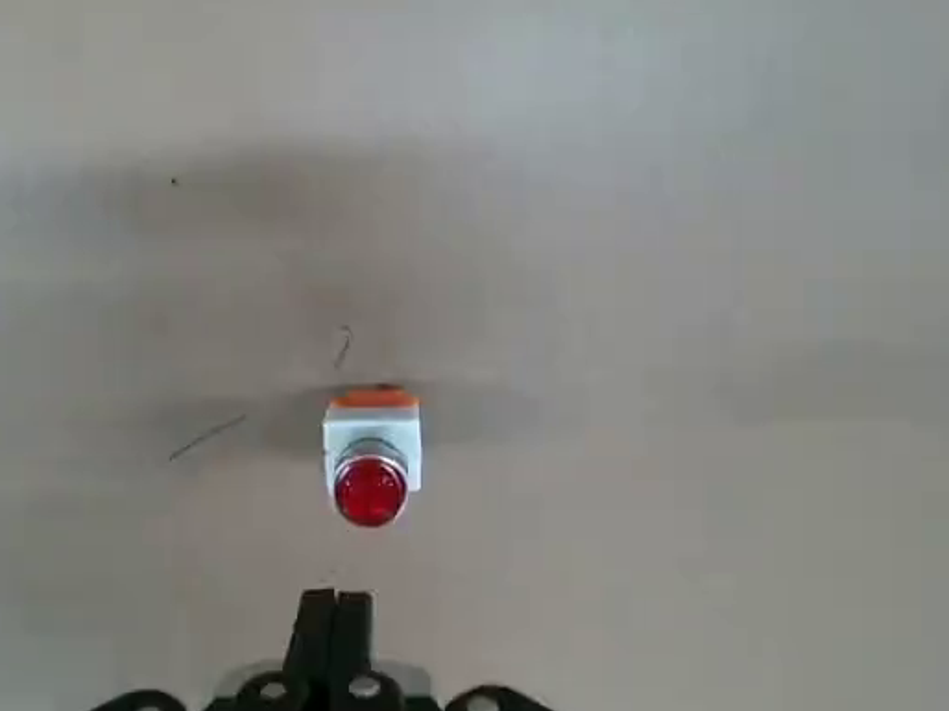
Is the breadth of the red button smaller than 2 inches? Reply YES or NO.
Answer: YES.
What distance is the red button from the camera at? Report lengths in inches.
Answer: 9.7
